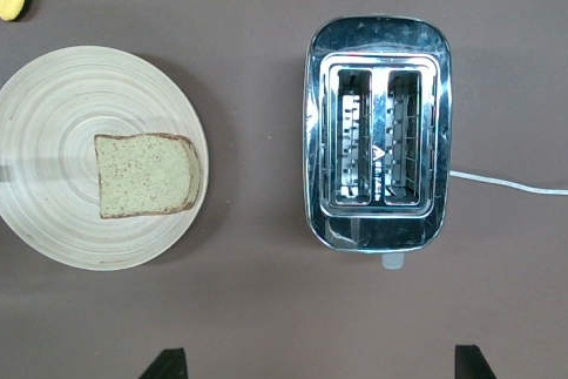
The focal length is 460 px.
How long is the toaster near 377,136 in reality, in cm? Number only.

24.5

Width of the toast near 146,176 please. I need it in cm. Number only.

13.8

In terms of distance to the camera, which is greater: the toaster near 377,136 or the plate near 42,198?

plate

